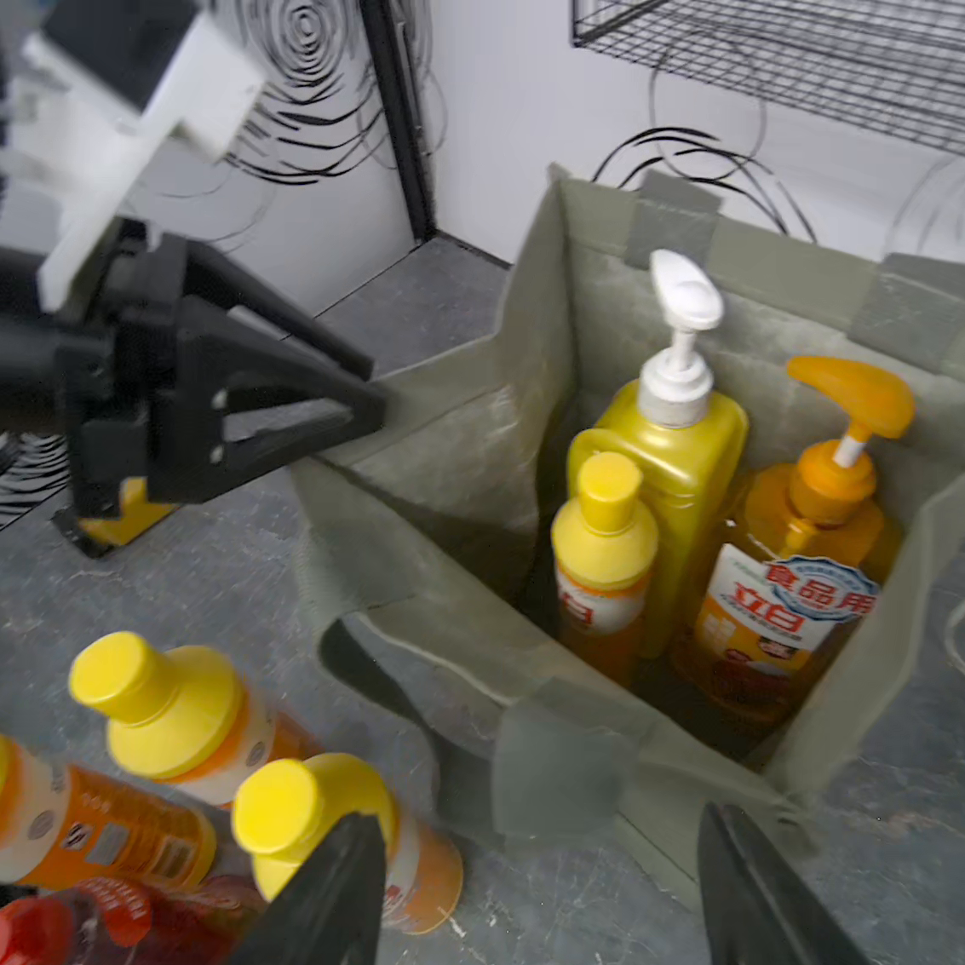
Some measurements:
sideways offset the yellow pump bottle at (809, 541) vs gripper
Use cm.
right by 13.2 centimetres
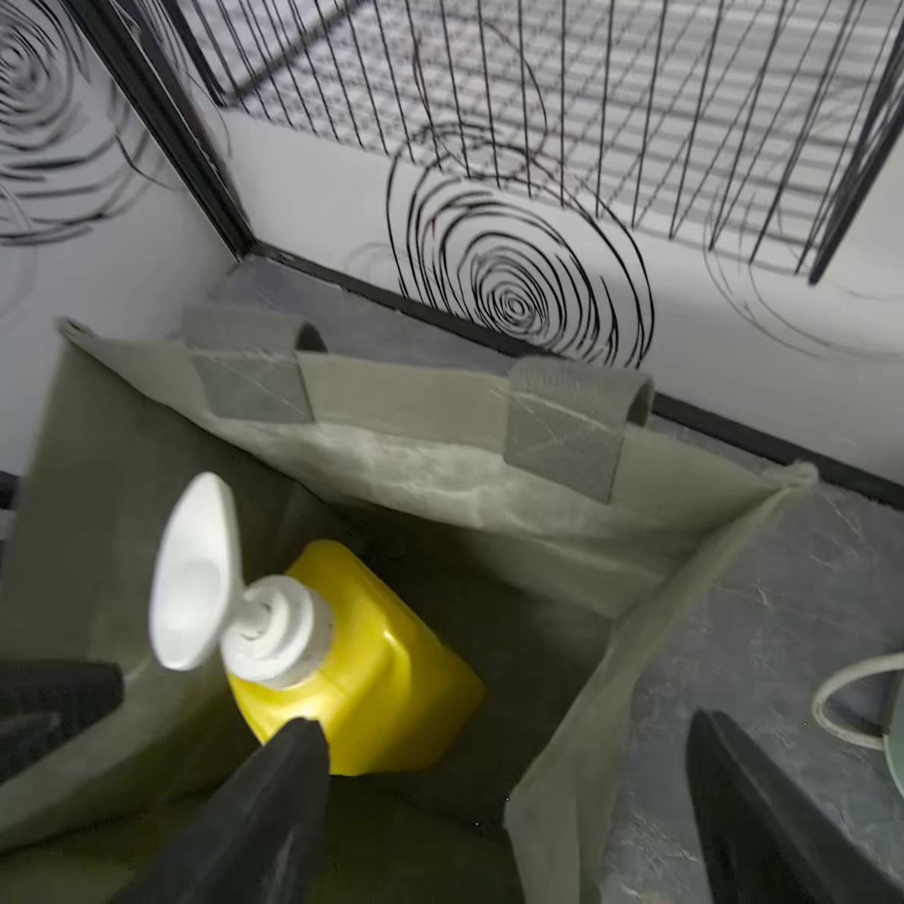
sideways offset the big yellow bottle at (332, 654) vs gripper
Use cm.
left by 7.0 centimetres
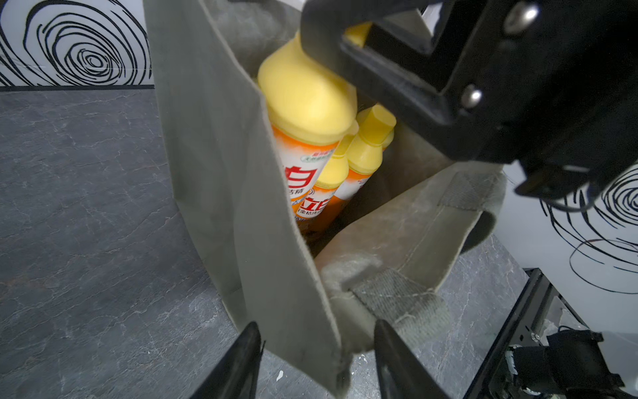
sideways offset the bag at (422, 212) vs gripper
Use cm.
right by 8.4 centimetres
